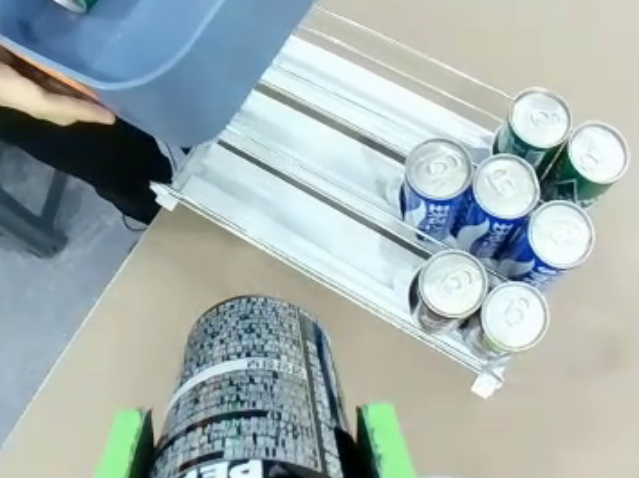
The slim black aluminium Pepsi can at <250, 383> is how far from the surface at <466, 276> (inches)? 14.5 inches
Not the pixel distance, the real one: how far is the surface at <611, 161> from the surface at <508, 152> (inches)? 3.5 inches
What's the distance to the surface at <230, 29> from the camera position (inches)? 12.9 inches
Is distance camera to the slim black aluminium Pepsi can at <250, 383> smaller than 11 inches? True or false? true
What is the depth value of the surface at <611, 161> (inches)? 18.9 inches
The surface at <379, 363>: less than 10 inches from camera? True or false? false
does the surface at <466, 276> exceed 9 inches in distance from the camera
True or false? true
